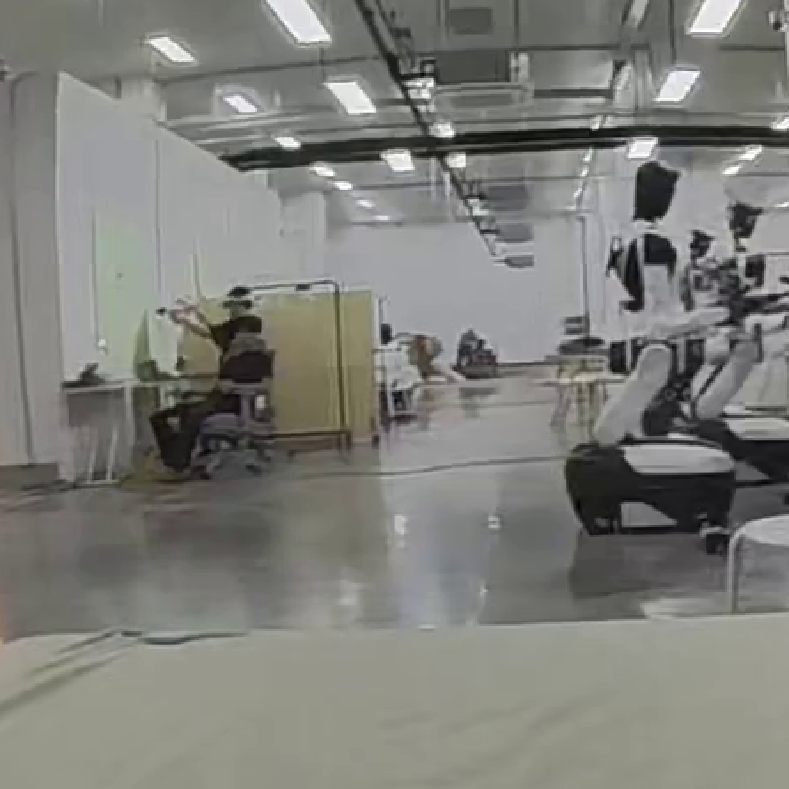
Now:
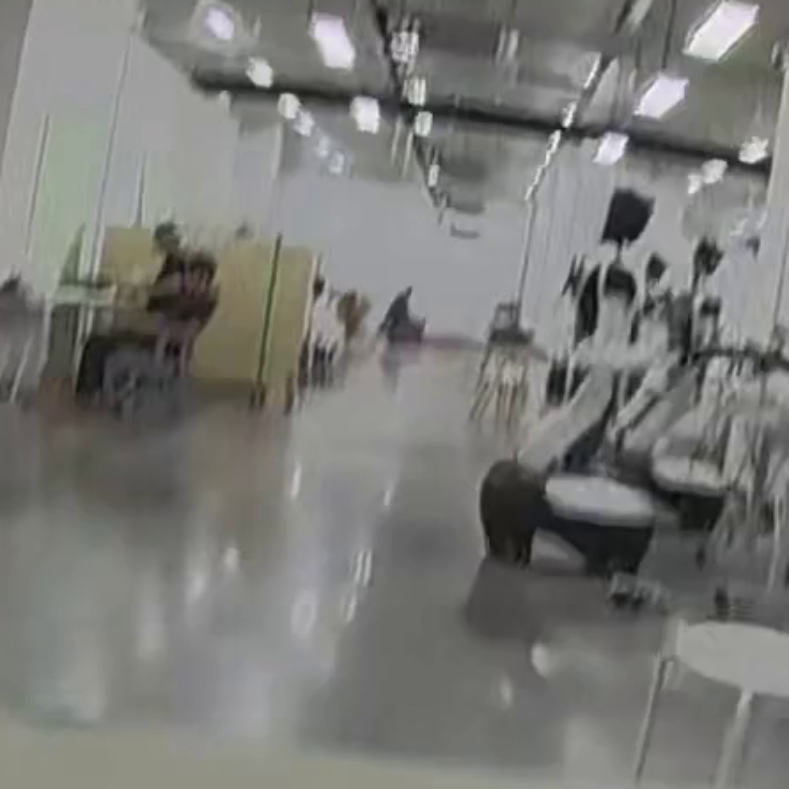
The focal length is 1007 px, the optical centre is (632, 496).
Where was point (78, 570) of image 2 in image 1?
[198, 612]
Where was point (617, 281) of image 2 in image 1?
[657, 252]
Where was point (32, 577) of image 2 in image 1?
[154, 622]
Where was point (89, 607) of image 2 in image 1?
[211, 636]
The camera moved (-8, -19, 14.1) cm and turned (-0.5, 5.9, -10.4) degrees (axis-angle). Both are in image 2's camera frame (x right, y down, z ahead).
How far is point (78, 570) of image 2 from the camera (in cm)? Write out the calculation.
Match in image 1: (198, 612)
Lens distortion: too large to triangulate
Depth by eye ≈ 312.9 cm
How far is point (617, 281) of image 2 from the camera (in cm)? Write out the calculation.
Match in image 1: (657, 252)
Lens distortion: small
With the camera's turn undone = (657, 252) rotated by (0.5, -5.9, 10.4) degrees = (598, 242)
Disparity in y = 242 - 281 = -39 px
Pixels from centre = 242 - 496 = -254 px
Depth = (focal length * move down - pixels from centre * move ahead) / disparity = (1007 * (-19) - (-254) * 14.1) / (-39) = (-19133 - (-3581.4)) / (-39) = -15551.6 / (-39) = 398.8 cm
